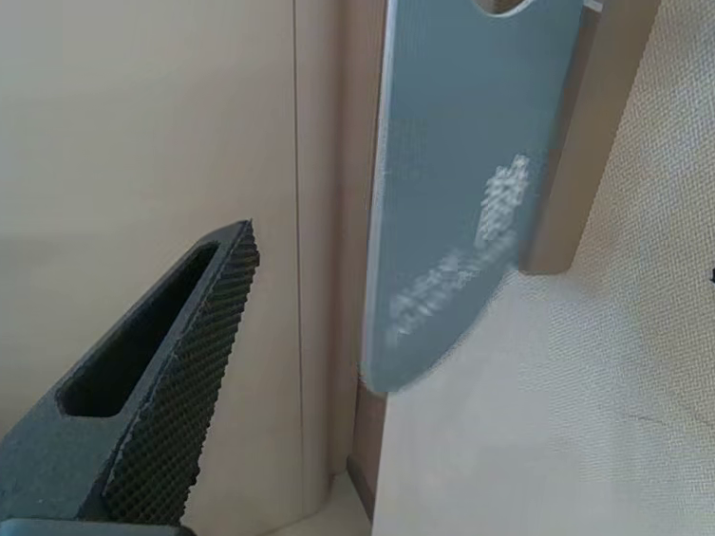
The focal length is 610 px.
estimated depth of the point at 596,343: 25.4 cm
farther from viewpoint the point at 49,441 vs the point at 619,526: The point at 619,526
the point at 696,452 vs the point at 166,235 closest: The point at 696,452
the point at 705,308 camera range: 19.8 cm
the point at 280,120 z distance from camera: 60.9 cm
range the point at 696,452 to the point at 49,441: 22.5 cm
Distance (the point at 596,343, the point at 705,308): 6.1 cm
